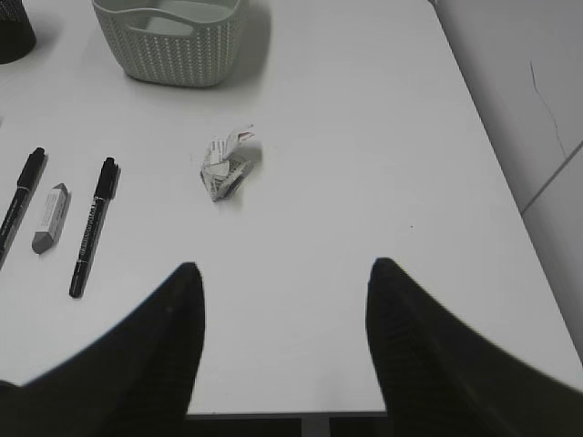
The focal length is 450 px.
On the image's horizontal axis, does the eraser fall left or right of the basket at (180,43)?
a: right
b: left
b
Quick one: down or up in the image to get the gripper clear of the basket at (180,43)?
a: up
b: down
b
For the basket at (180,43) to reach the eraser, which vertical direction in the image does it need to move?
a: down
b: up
a
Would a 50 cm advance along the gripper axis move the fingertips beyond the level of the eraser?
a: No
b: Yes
b
